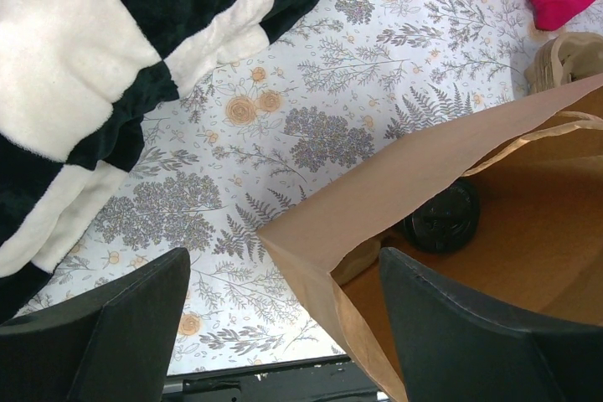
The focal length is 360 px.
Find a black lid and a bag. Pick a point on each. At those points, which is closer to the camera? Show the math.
Black lid: pixel (439, 228), depth ≈ 38.0 cm
Bag: pixel (552, 257), depth ≈ 29.1 cm
Depths: 29.1 < 38.0
Closer: bag
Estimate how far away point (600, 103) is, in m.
0.237
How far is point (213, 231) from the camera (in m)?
0.464
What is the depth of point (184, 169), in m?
0.460
